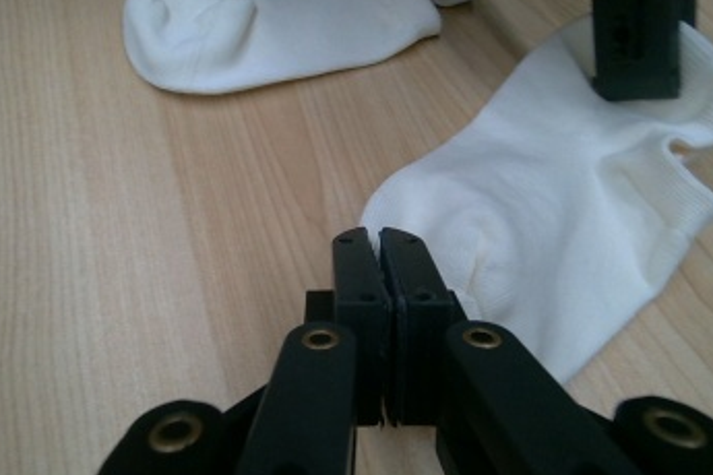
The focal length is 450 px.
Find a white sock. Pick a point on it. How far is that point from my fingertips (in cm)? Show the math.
Where the fingertips would meet: pixel (373, 259), depth: about 11.2 cm
White sock: pixel (559, 263), depth: about 12.2 cm
Ahead = object depth - fingertip depth = 12.2 - 11.2 = 1.0 cm
Right of the fingertips: about 5.1 cm
Down from the fingertips: about 0.2 cm
Straight-line distance = sqrt(ahead^2 + right^2 + down^2) = sqrt(1.0^2 + 5.1^2 + 0.2^2) = 5.2 cm
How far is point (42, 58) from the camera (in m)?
0.163
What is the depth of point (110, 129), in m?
0.152
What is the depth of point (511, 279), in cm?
10.7
